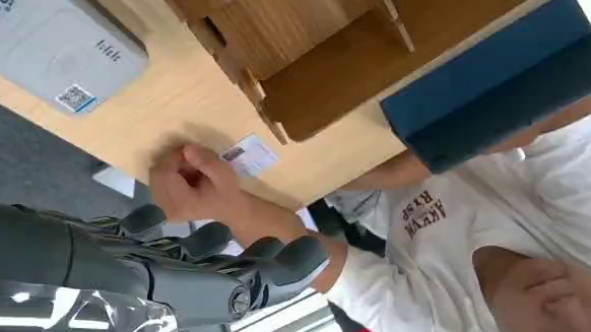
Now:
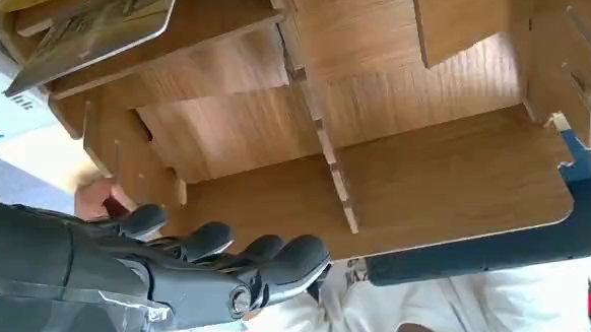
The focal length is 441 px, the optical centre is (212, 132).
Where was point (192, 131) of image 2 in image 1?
[257, 25]
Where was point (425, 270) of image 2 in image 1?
[477, 143]
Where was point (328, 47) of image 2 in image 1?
out of view
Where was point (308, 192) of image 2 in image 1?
[363, 44]
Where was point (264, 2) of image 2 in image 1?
out of view
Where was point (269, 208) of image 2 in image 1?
[336, 67]
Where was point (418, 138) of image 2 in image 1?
out of view
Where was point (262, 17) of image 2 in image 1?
out of view
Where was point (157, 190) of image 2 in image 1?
[243, 79]
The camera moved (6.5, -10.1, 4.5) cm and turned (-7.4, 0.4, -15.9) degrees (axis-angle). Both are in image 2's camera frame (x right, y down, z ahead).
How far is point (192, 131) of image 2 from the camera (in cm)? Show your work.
In image 1: (257, 25)
Lens distortion: small
Corrected for the turn = (257, 25) rotated by (7.4, -0.4, 15.9) degrees = (292, -20)
Disparity in y = -20 - 131 = -151 px
Pixels from centre = -20 - 132 = -152 px
Depth = (focal length * move down - pixels from centre * move ahead) / disparity = (441 * (-10.1) - (-152) * 4.5) / (-151) = (-4454.1 - (-684)) / (-151) = -3770.1 / (-151) = 25.0 cm
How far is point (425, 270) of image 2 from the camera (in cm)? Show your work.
In image 1: (477, 143)
Lens distortion: small
Corrected for the turn = (477, 143) rotated by (7.4, -0.4, 15.9) degrees = (466, 158)
Disparity in y = 158 - 270 = -112 px
Pixels from centre = 158 - 132 = 26 px
Depth = (focal length * move down - pixels from centre * move ahead) / disparity = (441 * (-10.1) - 26 * 4.5) / (-112) = (-4454.1 - 117) / (-112) = -4571.1 / (-112) = 40.8 cm
